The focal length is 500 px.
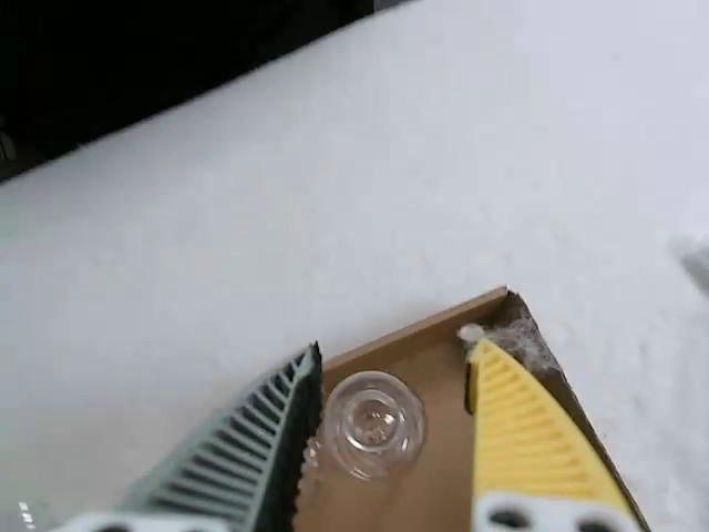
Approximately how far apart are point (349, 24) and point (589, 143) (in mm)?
190

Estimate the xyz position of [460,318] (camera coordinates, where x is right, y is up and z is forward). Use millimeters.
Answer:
(52, -25, 247)

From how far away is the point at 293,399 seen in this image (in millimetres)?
109

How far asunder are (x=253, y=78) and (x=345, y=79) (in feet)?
0.21

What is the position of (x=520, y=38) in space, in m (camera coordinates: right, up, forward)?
(0.114, 0.159, 0.349)

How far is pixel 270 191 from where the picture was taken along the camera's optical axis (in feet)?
1.05

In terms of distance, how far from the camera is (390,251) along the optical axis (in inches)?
12.02

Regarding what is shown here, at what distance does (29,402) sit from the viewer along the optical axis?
281mm

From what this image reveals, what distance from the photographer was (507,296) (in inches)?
9.61

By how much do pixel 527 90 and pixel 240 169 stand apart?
0.650ft

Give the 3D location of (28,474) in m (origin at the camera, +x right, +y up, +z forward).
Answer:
(-0.176, -0.112, 0.268)

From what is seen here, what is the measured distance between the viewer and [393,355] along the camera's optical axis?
25.9 centimetres

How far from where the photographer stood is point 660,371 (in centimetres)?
28.0

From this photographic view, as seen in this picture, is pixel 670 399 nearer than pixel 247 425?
No

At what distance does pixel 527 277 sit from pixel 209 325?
190 millimetres

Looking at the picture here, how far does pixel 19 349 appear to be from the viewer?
0.29 m

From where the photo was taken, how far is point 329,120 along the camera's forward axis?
1.093 feet

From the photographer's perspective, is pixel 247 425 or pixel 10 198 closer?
pixel 247 425

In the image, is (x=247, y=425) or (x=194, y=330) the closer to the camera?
(x=247, y=425)

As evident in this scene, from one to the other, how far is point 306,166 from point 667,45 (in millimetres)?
264

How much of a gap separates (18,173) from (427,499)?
0.32m
